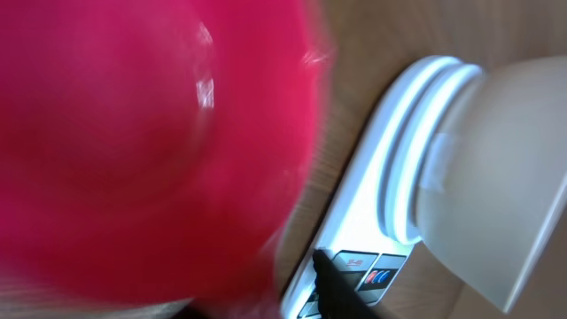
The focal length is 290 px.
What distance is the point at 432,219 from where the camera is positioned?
0.568 ft

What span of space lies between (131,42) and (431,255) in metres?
0.474

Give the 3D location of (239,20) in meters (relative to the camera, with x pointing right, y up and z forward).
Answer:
(-0.017, 0.053, 0.109)

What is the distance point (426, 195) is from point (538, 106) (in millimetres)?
69

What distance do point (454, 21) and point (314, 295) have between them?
0.806 ft

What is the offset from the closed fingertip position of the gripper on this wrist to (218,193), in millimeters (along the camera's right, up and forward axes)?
(-27, 20, 27)

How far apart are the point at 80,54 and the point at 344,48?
12.5 cm

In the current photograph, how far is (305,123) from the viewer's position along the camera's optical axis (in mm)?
150

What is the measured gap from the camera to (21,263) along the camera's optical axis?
0.082 m

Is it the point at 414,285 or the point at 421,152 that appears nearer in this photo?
the point at 421,152

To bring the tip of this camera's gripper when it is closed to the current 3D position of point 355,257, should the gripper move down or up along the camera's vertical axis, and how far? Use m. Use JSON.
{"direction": "down", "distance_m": 0.034}

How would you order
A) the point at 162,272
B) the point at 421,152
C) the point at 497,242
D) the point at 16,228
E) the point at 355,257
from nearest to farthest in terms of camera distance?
the point at 16,228, the point at 162,272, the point at 497,242, the point at 421,152, the point at 355,257

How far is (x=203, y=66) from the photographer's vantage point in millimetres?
104

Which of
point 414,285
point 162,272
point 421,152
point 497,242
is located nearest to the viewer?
point 162,272

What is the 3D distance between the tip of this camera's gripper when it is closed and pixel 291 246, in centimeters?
9.2

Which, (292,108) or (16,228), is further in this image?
(292,108)

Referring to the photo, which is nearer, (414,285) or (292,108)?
(292,108)

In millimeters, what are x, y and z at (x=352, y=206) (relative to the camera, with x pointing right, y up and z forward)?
(42, -28, 176)

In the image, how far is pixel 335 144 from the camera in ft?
0.596

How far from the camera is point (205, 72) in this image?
4.14 inches

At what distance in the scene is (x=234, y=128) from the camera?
0.120m

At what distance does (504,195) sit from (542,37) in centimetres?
50.7

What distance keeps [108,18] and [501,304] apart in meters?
0.209

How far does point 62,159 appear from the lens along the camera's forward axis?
8.4cm

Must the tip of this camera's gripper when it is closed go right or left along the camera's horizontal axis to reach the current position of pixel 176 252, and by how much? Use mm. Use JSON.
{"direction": "left", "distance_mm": 42}

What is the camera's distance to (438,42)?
9.15 inches

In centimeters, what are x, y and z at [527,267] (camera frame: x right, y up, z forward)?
(11.1, -4.9, 13.0)
